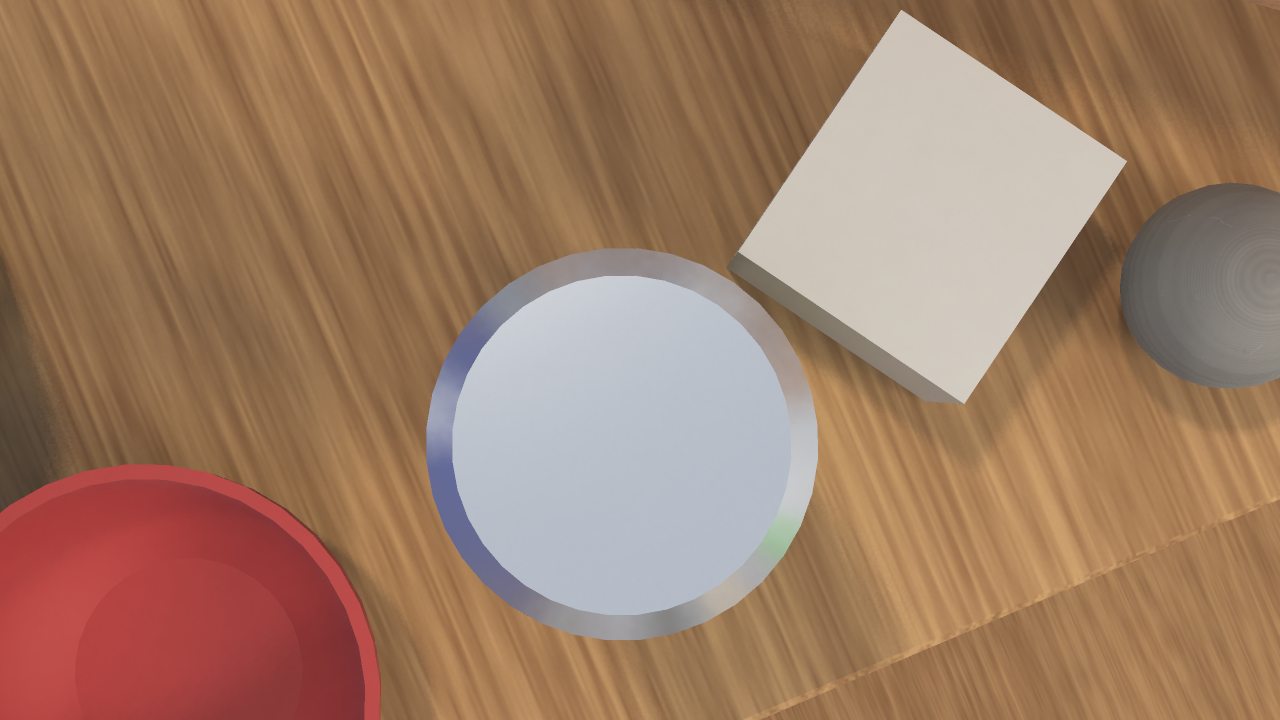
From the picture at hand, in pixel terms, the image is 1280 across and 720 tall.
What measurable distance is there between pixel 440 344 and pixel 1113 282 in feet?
0.495

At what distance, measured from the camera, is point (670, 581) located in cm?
19.5

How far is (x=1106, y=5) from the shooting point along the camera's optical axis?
1.083 feet

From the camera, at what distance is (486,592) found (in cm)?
32.8

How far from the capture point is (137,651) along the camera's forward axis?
32.4 centimetres

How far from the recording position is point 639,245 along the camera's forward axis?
0.329 metres

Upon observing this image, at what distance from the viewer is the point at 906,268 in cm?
28.9

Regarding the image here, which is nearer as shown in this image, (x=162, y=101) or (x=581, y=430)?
(x=581, y=430)

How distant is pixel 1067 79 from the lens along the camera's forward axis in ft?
1.082

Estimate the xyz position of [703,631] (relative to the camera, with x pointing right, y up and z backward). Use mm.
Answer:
(14, -60, -328)

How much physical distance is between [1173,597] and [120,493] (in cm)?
83.4

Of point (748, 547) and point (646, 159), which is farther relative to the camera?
point (646, 159)

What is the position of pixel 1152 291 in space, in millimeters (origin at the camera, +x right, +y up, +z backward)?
(104, 14, -298)

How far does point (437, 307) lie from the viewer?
0.329m

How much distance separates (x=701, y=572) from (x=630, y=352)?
3.1cm

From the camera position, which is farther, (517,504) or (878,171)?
(878,171)

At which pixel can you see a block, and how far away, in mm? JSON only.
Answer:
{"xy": [926, 213], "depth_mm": 290}

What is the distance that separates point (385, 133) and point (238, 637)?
116 mm
